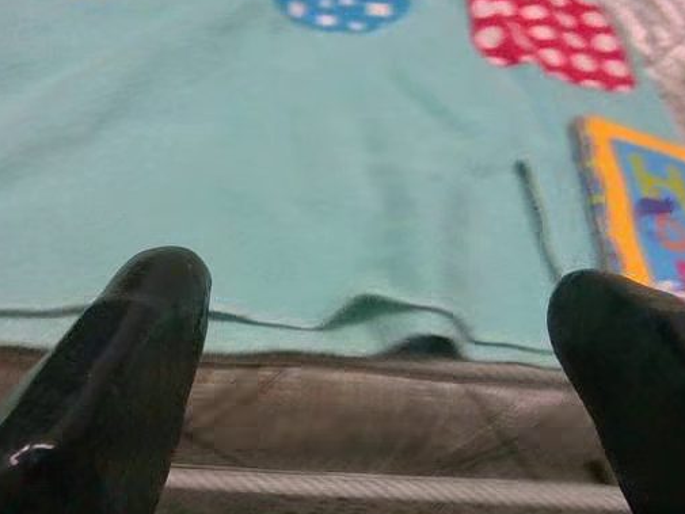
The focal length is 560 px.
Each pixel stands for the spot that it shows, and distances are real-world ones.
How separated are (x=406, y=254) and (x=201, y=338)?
17.0cm

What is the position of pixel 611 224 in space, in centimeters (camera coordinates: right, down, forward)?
(14.6, -1.8, 29.7)

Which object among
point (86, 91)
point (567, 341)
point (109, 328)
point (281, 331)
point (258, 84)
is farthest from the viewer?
point (258, 84)

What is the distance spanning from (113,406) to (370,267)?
0.192 meters

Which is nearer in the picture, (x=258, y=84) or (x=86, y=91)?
(x=86, y=91)

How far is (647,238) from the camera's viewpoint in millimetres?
298

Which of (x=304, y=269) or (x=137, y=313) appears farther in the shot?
(x=304, y=269)

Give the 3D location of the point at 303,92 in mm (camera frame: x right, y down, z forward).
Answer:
(-22, -95, 320)

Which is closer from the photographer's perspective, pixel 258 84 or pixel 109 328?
pixel 109 328

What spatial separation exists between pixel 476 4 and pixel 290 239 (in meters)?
0.284

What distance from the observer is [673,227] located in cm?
31.1

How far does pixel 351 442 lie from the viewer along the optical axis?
0.250 meters

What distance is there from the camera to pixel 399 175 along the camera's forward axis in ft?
0.962

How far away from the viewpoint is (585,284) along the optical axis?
0.307ft

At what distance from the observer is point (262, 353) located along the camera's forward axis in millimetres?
225

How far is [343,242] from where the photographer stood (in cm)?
25.7

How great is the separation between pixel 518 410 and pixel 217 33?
0.270 metres

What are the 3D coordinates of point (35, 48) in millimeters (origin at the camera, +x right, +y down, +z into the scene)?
(-162, -110, 293)

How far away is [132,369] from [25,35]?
303mm

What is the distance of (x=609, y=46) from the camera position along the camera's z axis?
0.436 meters

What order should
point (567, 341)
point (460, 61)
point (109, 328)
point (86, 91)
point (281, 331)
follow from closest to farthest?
point (109, 328)
point (567, 341)
point (281, 331)
point (86, 91)
point (460, 61)

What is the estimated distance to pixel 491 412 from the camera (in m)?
0.246

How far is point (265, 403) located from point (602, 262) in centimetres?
18.5
